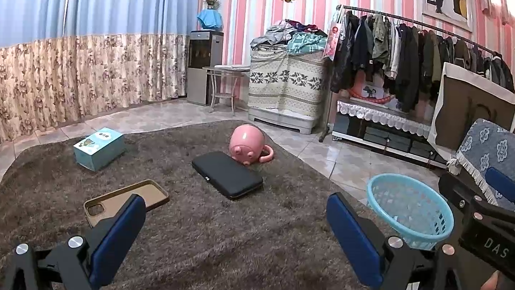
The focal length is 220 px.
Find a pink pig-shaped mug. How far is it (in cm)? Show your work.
Location: (247, 144)
Edges: (248, 123), (252, 163)
Size in the image = √((252 - 248)² + (163 - 123)²) = 40 px
True size ≈ 9.2 cm
Distance from the camera = focal length · true size / size in the image = 220 · 9.2 / 40 = 50.6 cm
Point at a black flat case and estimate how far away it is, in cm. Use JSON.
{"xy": [227, 174], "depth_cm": 42.6}
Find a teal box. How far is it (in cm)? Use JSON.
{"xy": [99, 148], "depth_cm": 40.7}
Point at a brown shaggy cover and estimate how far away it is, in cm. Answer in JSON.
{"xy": [199, 229], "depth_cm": 30.4}
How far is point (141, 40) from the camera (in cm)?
241.1
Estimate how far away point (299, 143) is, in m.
1.973
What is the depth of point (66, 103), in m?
1.840
